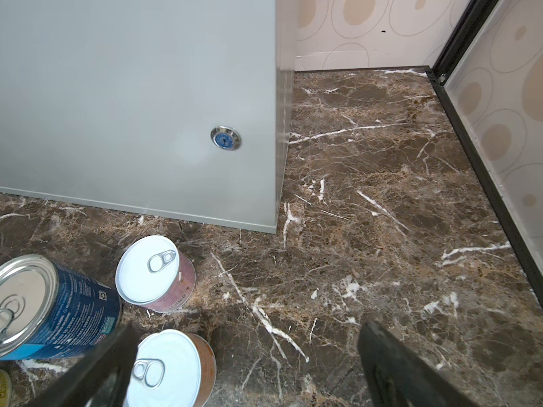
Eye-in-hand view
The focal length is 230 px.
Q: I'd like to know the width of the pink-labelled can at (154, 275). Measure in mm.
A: Approximately 94 mm
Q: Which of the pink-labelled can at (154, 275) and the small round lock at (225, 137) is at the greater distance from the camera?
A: The pink-labelled can
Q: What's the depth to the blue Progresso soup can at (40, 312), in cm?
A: Approximately 20.4 cm
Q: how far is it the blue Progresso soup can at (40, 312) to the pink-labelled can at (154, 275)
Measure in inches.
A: Approximately 3.9 in
